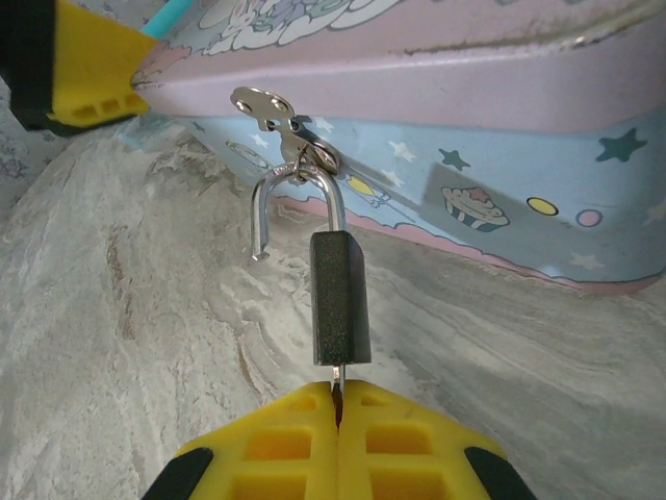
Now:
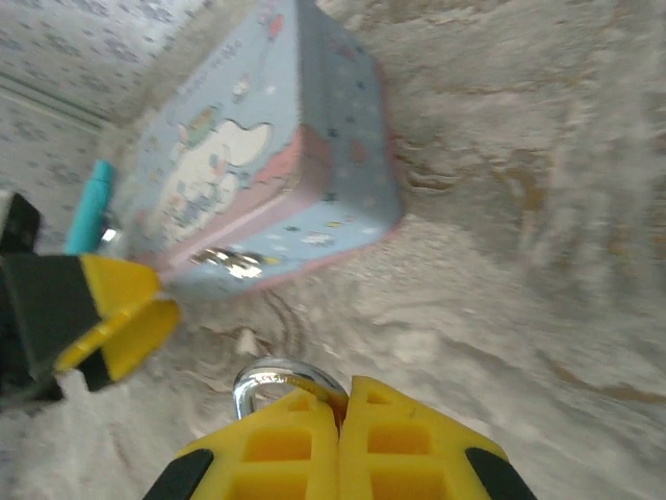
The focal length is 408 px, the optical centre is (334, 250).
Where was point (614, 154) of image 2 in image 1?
out of view
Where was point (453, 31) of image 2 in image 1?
out of view
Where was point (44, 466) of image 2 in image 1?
[0, 263]
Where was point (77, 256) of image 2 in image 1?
moved
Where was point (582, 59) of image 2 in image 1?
out of view
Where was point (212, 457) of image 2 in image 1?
on the gripper
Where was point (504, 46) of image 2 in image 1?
out of view
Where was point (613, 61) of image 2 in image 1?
out of view
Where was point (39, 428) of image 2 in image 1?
[12, 225]
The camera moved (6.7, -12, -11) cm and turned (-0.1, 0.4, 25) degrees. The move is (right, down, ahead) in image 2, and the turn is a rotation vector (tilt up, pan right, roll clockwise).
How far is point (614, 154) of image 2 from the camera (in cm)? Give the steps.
Same point in image 1: out of view, so can't triangulate
Depth ≈ 15.0 cm
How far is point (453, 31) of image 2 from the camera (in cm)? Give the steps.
Same point in image 1: out of view, so can't triangulate
Depth ≈ 21.9 cm
